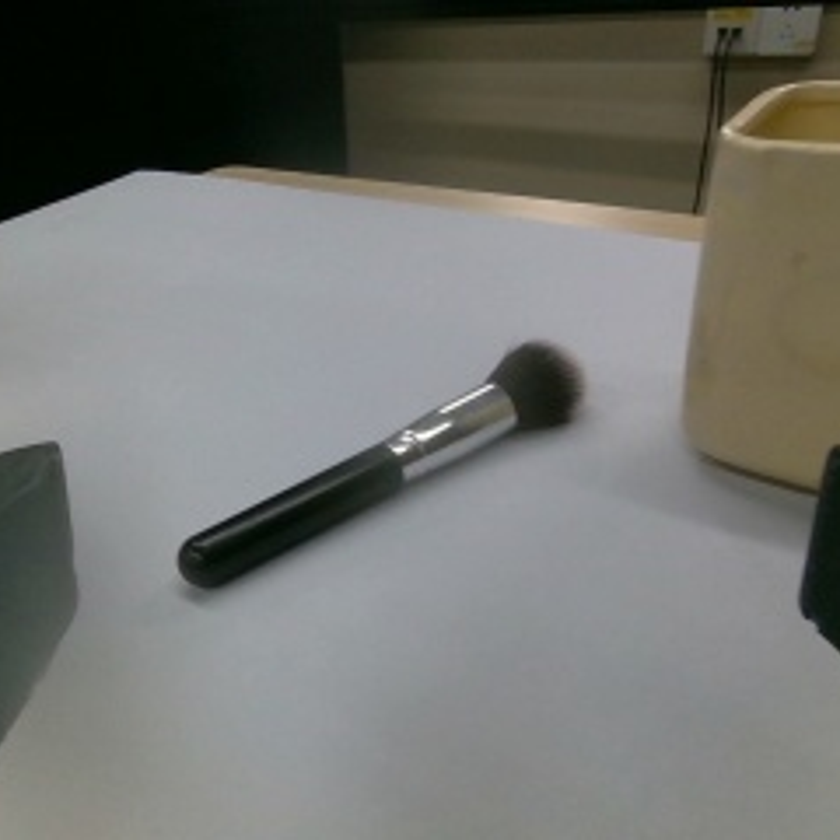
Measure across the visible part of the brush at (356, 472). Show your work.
Physical size ≈ 15.5 cm
Edges: (180, 556), (575, 369)
Apparent size = √((575 - 180)² + (556 - 369)²) = 437 px
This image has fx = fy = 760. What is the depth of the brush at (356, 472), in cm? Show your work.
Depth = focal length × physical size / apparent size = 760 × 15.5 / 437 = 27.0 cm
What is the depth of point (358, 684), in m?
0.199
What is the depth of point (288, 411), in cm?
31.8
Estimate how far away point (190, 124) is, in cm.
135.0
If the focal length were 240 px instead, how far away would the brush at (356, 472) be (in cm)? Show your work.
Depth = focal length × physical size / apparent size = 240 × 15.5 / 437 = 8.5 cm
